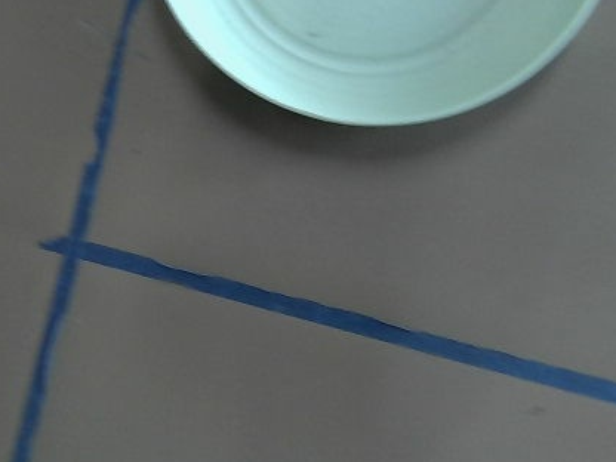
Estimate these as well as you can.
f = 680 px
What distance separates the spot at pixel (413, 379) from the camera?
Its depth is about 35 cm.
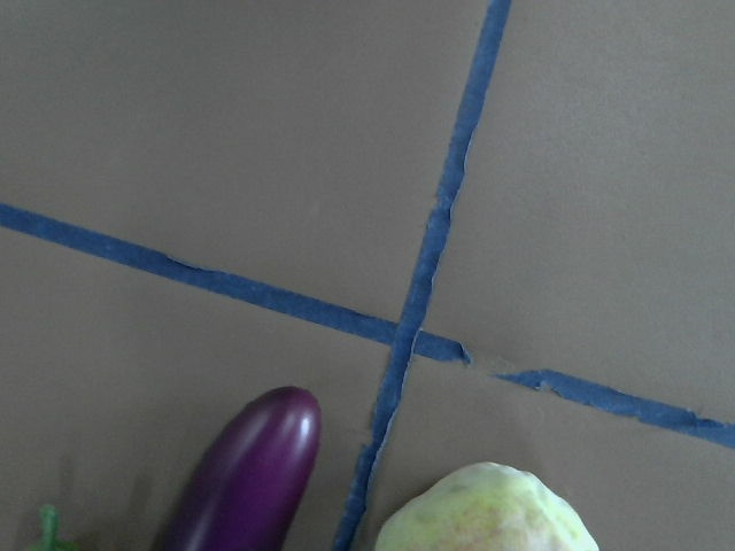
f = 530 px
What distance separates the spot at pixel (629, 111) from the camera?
Its depth is about 24 cm.
